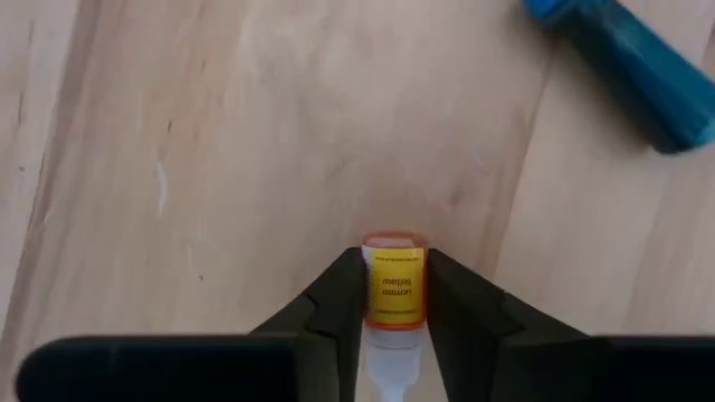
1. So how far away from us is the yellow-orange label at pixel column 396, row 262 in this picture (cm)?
Around 9.2 cm.
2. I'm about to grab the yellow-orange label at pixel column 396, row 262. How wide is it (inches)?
Around 0.5 in, I'd say.
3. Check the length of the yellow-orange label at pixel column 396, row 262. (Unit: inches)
Somewhere around 0.8 in.
